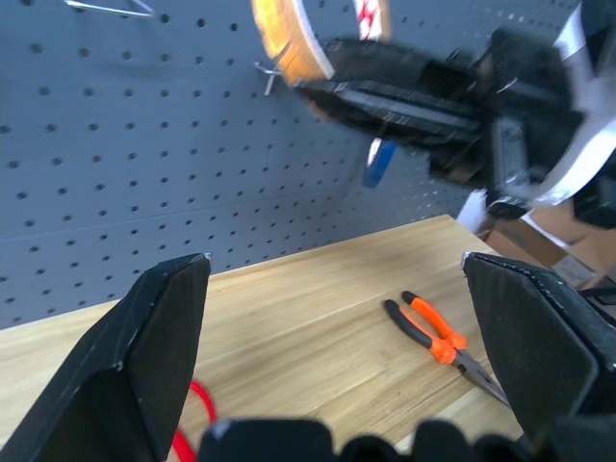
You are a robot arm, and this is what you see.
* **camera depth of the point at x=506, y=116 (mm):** 125
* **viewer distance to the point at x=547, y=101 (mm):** 124
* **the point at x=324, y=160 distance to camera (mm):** 405
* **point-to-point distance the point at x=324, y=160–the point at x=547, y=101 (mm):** 290
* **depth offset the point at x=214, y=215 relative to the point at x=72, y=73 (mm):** 135
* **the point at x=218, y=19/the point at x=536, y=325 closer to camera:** point at x=536, y=325
